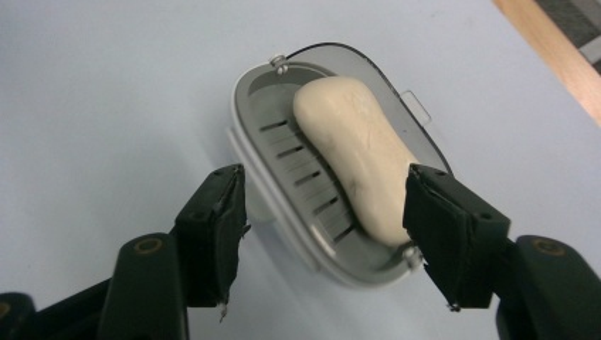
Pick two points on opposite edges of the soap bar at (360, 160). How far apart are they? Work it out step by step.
Real size ~ 3.7 cm
Edge pixels: (337, 175), (398, 136)
Apparent size = sqrt((398 - 337)**2 + (175 - 136)**2) = 72 px
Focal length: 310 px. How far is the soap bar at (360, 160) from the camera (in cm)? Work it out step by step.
Depth = focal length * real size / apparent size = 310 * 3.7 / 72 = 15.9 cm
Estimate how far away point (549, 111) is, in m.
0.231
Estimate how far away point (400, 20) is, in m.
0.236
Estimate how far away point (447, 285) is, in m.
0.077
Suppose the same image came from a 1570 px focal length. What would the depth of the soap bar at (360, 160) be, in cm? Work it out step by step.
Depth = focal length * real size / apparent size = 1570 * 3.7 / 72 = 80.7 cm
